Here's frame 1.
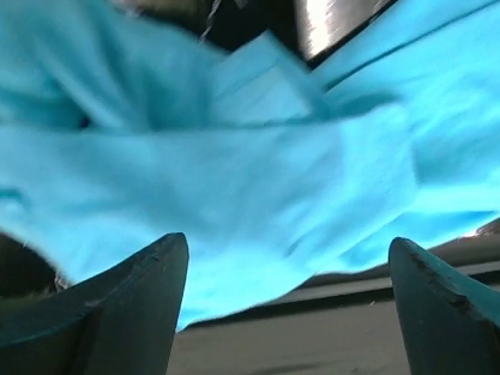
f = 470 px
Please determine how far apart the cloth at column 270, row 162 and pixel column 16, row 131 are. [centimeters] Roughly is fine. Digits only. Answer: 9
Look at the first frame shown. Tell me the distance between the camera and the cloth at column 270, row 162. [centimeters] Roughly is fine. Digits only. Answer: 18
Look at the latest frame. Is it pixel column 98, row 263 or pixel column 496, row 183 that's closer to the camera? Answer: pixel column 98, row 263
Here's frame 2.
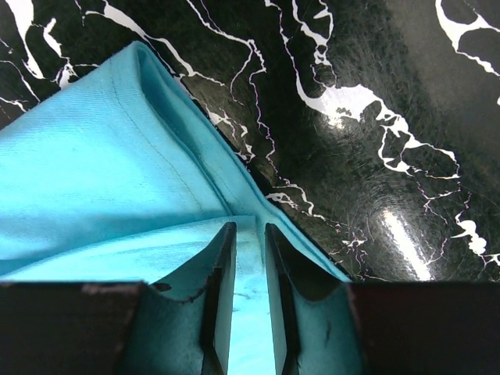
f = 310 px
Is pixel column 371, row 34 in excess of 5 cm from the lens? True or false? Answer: True
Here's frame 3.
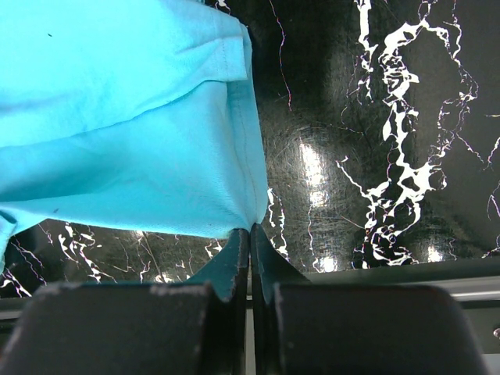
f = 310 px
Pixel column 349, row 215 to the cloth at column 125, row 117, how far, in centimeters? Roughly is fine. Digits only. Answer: 21
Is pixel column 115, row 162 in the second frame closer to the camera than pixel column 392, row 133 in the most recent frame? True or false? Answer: True
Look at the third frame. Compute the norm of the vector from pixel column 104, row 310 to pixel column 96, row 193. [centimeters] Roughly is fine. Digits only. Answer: 24
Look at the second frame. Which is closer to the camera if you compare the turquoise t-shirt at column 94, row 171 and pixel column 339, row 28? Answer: pixel column 339, row 28
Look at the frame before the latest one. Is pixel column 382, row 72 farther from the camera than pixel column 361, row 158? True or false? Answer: False
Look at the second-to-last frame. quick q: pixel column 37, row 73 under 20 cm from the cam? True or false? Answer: True
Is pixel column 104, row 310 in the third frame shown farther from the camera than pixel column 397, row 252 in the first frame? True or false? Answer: False
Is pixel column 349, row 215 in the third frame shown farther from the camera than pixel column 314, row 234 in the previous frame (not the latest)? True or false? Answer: True
